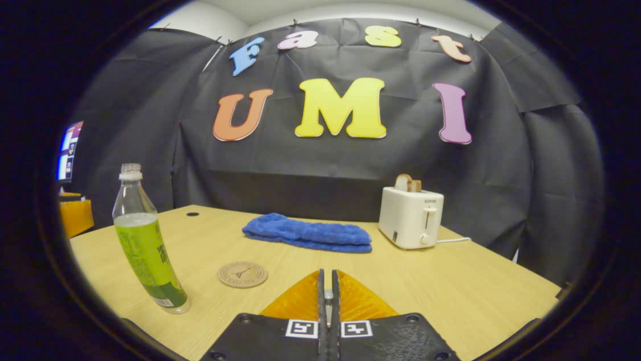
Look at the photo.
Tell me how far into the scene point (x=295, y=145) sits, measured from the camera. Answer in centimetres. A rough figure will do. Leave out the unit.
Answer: 71
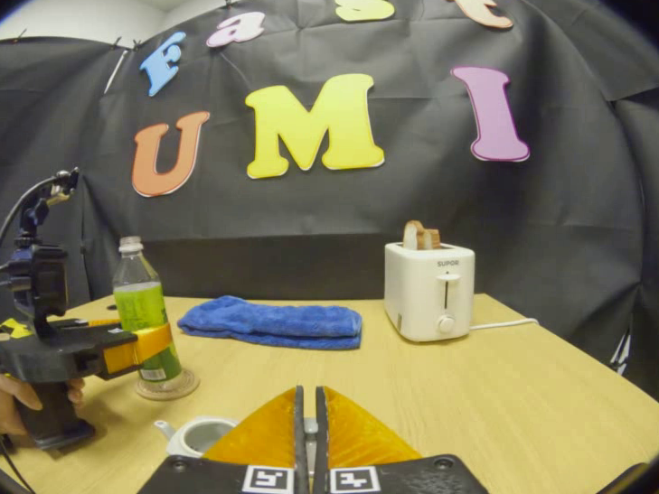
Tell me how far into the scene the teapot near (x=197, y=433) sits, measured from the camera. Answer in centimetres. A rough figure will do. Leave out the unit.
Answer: 15
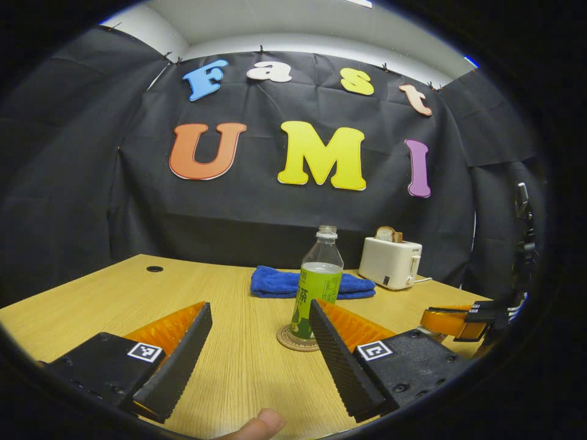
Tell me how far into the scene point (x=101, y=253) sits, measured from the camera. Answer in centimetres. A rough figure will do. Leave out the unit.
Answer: 43
